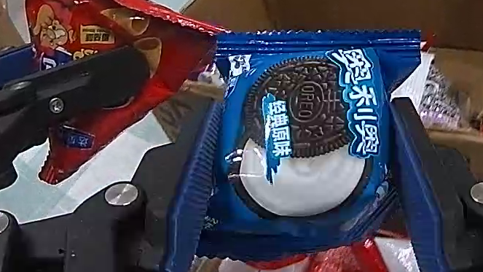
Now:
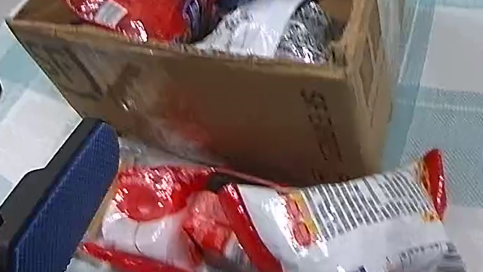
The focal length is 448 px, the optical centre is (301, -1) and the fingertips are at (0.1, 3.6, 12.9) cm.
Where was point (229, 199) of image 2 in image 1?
[363, 249]
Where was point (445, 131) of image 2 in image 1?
out of view
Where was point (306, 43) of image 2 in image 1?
[439, 106]
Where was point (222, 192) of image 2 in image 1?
[355, 242]
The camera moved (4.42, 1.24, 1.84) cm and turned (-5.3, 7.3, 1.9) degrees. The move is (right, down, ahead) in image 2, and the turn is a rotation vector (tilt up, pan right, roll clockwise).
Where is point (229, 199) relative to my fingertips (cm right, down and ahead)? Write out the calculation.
Match in image 1: (363, 249)
Lens distortion: too large to triangulate
Depth ~ 19.9 cm
Right of the camera ~ -3.5 cm
Down from the camera ~ 9.7 cm
Offset = (right, down, depth) - fingertips = (-3.5, 9.7, 19.9) - (0.1, 3.6, 12.9) = (-3.6, 6.1, 7.0) cm
Between the fingers? no
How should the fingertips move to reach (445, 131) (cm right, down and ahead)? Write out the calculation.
Match in image 1: out of view, so can't triangulate
Depth ~ 26.9 cm
Right of the camera ~ 9.2 cm
Down from the camera ~ 8.5 cm
Offset = (right, down, depth) - fingertips = (9.2, 8.5, 26.9) - (0.1, 3.6, 12.9) = (9.1, 4.9, 14.0) cm
Between the fingers? no
